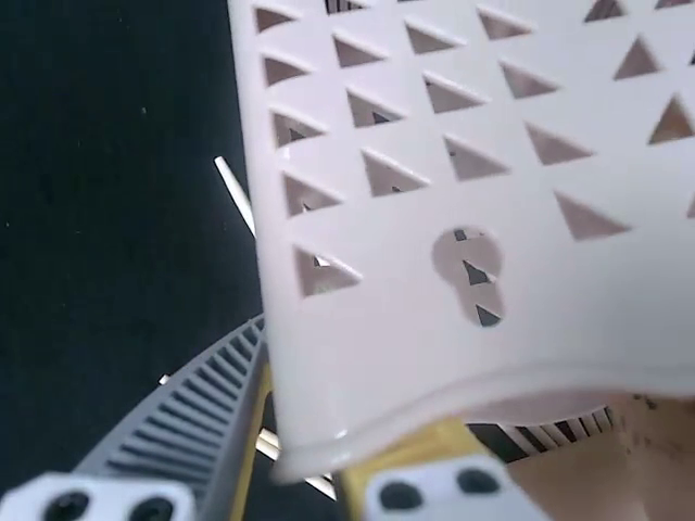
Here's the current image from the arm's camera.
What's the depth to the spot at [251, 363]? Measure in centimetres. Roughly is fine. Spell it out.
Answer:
Fifteen centimetres
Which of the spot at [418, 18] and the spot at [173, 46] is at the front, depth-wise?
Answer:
The spot at [418, 18]
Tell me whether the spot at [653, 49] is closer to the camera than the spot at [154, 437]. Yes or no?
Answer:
No
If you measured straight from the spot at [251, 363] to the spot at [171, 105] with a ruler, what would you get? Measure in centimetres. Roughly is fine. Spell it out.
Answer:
Twelve centimetres
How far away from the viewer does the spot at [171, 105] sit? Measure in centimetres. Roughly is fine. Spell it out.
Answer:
Twenty-one centimetres
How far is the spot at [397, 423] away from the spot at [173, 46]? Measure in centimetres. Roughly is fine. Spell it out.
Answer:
Eighteen centimetres
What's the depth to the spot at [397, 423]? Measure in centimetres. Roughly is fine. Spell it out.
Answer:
Eleven centimetres
